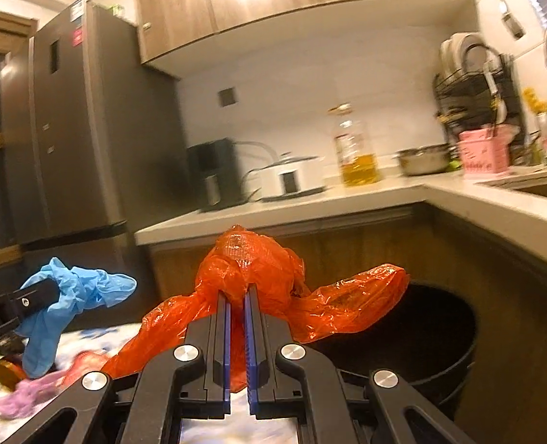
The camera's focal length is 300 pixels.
(1) I need the actual distance from the black trash bin near (431, 341) to pixel (184, 265), not the on-screen one.
Solution: roughly 84.7 cm
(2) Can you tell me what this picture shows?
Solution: A gripper is holding a crumpled plastic bag in a kitchen, with a counter, wooden cabinets and a tall dark refrigerator behind it.
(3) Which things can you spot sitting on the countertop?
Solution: There's a white appliance, a dark appliance, a bottle of yellow liquid, a metal pot, a pink basket and a dish rack.
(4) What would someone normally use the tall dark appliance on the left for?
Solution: It's used to keep food and drinks cold.
